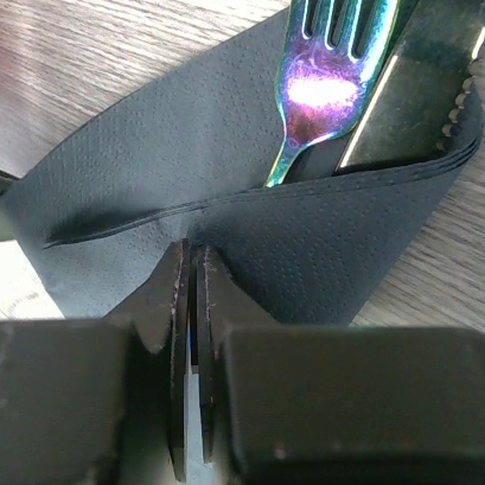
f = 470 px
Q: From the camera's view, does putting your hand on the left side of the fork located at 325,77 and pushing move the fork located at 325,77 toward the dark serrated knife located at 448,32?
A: yes
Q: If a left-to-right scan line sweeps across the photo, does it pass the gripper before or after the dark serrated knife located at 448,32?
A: before
